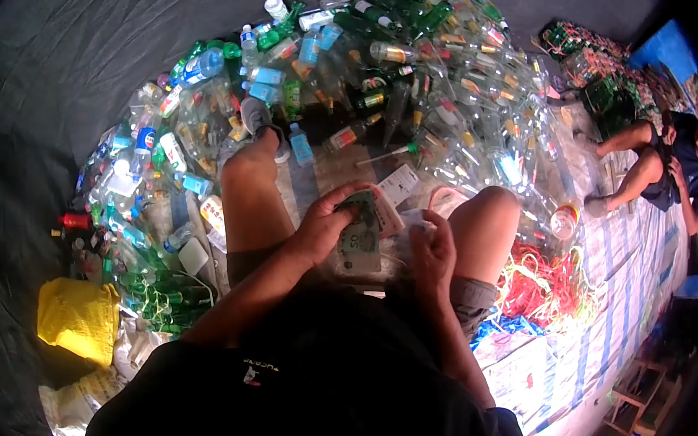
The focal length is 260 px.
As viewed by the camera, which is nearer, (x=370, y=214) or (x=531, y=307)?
(x=370, y=214)

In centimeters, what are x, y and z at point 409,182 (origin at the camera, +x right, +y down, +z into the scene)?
(21.7, -12.6, 90.3)

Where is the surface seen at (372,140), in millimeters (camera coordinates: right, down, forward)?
(87, -287, 923)

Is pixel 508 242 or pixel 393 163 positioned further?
pixel 393 163

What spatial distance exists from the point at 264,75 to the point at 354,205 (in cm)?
69.8

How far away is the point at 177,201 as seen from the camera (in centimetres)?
87.7

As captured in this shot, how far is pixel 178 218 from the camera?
0.87 metres

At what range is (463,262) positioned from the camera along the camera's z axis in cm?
40.9

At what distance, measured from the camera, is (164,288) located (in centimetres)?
64.7

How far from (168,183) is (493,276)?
1148mm

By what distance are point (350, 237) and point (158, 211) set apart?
0.92 meters

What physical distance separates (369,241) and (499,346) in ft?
2.76

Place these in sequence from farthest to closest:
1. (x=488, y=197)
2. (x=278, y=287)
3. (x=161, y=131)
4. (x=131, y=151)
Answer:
(x=161, y=131) > (x=131, y=151) > (x=488, y=197) > (x=278, y=287)

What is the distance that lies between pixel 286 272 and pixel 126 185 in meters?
0.91

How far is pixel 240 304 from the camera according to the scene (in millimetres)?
345

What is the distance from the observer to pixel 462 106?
2.844 feet

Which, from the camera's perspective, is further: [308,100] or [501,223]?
[308,100]

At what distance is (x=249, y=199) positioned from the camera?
1.394ft

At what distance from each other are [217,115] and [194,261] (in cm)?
60.1

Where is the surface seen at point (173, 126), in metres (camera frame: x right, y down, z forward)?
(-0.739, -0.388, 0.859)

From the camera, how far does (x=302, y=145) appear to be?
881 millimetres

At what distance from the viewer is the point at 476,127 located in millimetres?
838

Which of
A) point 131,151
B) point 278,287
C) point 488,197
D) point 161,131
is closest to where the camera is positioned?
point 278,287
